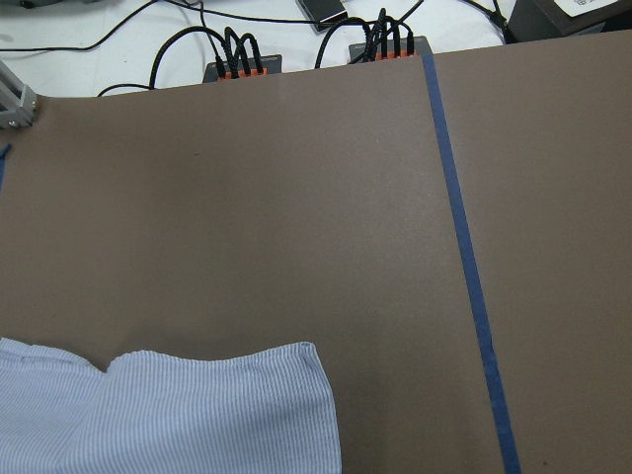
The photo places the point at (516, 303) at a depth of thirty-three centimetres.
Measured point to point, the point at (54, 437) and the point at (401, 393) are twenty-four centimetres apart.
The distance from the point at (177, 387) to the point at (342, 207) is eighteen centimetres.
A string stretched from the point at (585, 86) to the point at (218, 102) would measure thirty-three centimetres.
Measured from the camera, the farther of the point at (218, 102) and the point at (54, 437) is the point at (218, 102).
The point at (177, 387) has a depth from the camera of thirty-two centimetres.
